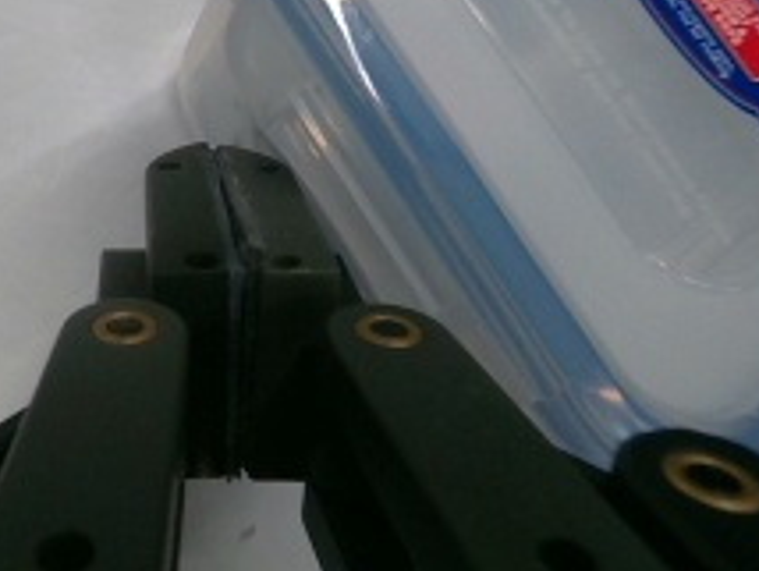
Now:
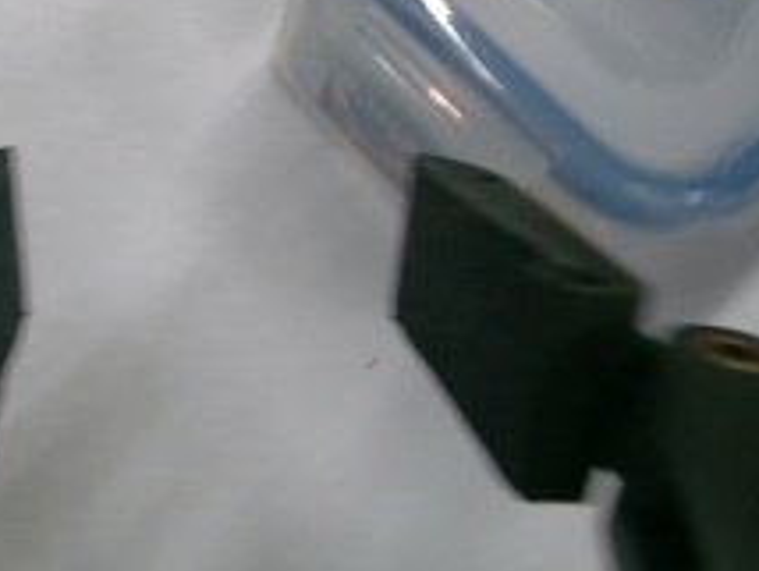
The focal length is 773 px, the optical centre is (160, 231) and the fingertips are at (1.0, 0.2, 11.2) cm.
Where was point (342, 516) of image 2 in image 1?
out of view
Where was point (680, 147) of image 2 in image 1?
[711, 378]
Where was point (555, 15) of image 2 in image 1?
[575, 146]
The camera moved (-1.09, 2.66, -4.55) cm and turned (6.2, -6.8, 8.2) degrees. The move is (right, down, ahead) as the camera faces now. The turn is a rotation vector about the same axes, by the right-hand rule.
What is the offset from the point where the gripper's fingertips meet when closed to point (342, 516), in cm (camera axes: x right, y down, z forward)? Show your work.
Match in image 1: out of view, so can't triangulate
Estimated depth ≈ 13.3 cm
Right of the camera = (x - centre x) * depth / focal length = (342 - 160) * 13.3 / 773 = 3.1 cm
Down from the camera = (y - centre y) * depth / focal length = (516 - 231) * 13.3 / 773 = 4.9 cm
From the fingertips = (right, down, depth) - fingertips = (3.1, 4.9, 13.3) - (1.0, 0.2, 11.2) = (2.1, 4.7, 2.1) cm
Between the fingers? no
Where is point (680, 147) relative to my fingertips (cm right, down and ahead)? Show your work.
Match in image 1: (711, 378)
Lens distortion: small
With the camera's turn undone = (711, 378) rotated by (-6.2, 6.8, -8.2) degrees = (903, 388)
Shift in y = 388 - 147 = 241 px
Pixels from centre = 388 - 231 = 157 px
Depth = (focal length * move down - pixels from centre * move ahead) / shift = (773 * 2.66 - 157 * (-4.55)) / 241 = (2056.18 - (-714.35)) / 241 = 2770.53 / 241 = 11.5 cm
Right of the camera = (x - centre x) * depth / focal length = (680 - 160) * 11.5 / 773 = 7.7 cm
Down from the camera = (y - centre y) * depth / focal length = (147 - 231) * 11.5 / 773 = -1.2 cm
From the fingertips = (right, down, depth) - fingertips = (7.7, -1.2, 11.5) - (1.0, 0.2, 11.2) = (6.7, -1.4, 0.3) cm
Between the fingers? no
